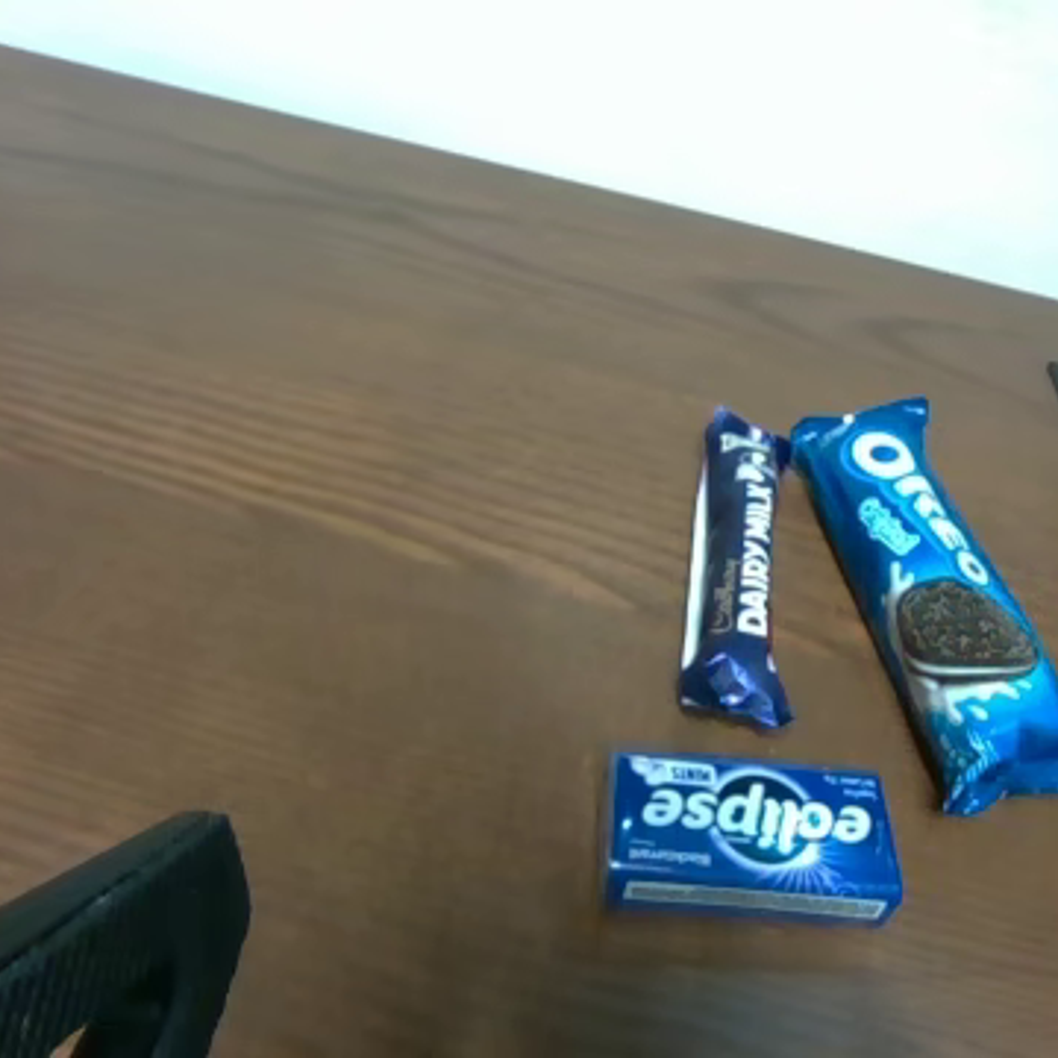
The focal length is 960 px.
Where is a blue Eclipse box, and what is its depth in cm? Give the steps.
Pixel: (756, 839)
Opposite edges: (609, 828), (890, 847)
Apparent size = √((890 − 609)² + (847 − 828)²) = 282 px
Real size ≈ 7.5 cm
Depth = focal length × real size / apparent size = 960 × 7.5 / 282 = 25.5 cm
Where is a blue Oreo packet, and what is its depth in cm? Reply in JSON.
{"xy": [1009, 745], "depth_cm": 27.0}
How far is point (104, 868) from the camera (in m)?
0.078
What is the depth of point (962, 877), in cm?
27.4
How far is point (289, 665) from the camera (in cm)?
28.6
